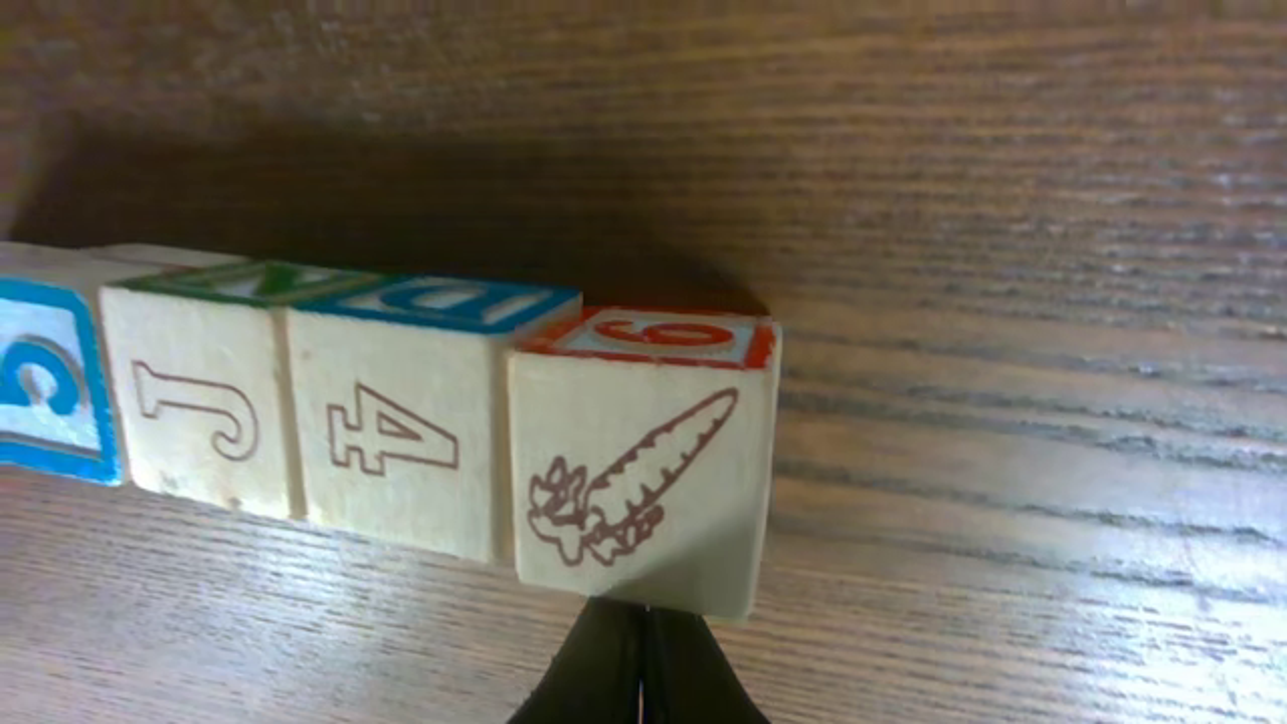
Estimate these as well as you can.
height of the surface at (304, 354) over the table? Approx. 3.1cm
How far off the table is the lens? Approx. 9.7cm
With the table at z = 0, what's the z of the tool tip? Approx. 1.8cm
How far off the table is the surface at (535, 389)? Approx. 3.1cm
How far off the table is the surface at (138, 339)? Approx. 3.1cm
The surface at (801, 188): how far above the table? Approx. 0.0cm
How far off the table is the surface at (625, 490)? Approx. 3.1cm
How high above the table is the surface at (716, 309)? Approx. 0.0cm
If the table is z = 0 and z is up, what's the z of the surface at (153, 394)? Approx. 3.1cm
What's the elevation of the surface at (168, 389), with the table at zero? Approx. 3.1cm
